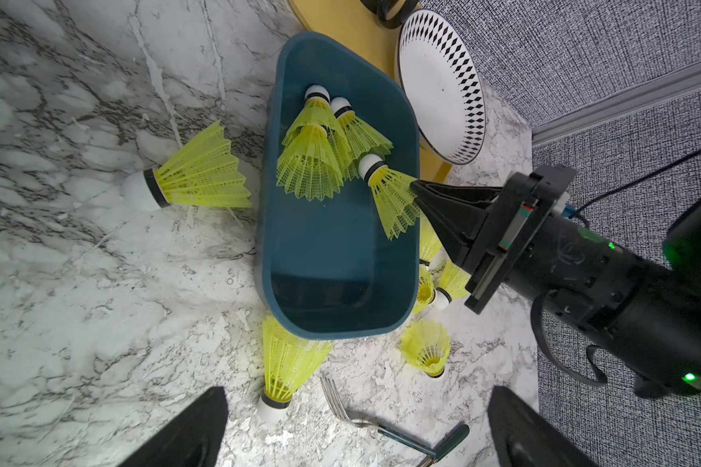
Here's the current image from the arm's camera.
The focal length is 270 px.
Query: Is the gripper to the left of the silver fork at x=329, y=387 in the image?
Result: no
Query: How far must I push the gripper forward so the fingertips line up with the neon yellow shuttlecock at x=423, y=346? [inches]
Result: 7.2 in
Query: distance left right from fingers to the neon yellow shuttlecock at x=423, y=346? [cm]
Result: 8.9 cm to the right
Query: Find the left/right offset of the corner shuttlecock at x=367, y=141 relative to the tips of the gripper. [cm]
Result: 1.6 cm to the right
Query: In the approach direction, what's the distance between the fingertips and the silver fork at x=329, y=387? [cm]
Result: 12.1 cm
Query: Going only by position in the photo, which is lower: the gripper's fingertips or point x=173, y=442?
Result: point x=173, y=442
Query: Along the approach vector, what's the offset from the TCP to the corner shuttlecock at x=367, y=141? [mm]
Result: 227 mm
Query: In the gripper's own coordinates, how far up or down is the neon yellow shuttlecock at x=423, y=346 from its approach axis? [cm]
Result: 16.6 cm down
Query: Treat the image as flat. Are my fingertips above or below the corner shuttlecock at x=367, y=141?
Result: below
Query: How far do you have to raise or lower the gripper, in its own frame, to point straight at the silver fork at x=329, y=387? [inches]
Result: 6.1 in down
